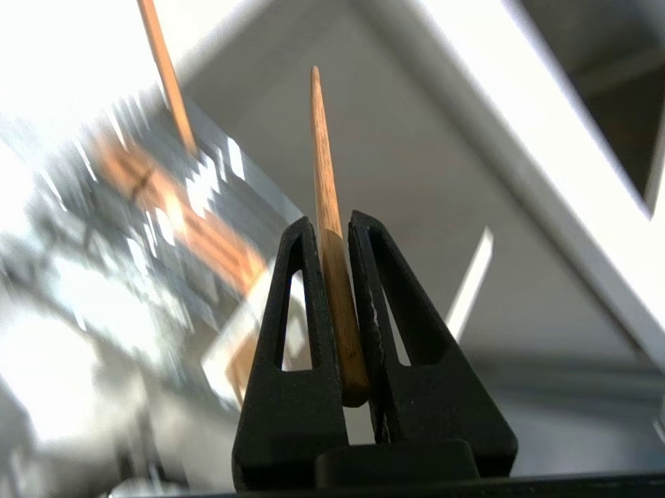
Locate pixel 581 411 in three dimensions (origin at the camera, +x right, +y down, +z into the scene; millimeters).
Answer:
(406, 267, 760)

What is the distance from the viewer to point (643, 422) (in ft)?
2.238

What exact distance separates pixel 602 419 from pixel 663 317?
24.4 centimetres

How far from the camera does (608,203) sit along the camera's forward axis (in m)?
0.521

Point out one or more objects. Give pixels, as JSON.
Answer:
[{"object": "chopstick", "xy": [327, 194]}]

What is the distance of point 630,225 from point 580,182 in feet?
0.365

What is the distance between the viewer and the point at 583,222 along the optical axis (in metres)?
0.484

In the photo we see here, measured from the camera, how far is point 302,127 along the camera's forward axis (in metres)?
0.590

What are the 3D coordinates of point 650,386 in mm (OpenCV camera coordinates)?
(473, 207, 698)

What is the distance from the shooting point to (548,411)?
802mm

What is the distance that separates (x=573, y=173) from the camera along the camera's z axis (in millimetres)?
481

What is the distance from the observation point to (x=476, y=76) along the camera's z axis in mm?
401

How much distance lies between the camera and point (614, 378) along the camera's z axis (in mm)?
723
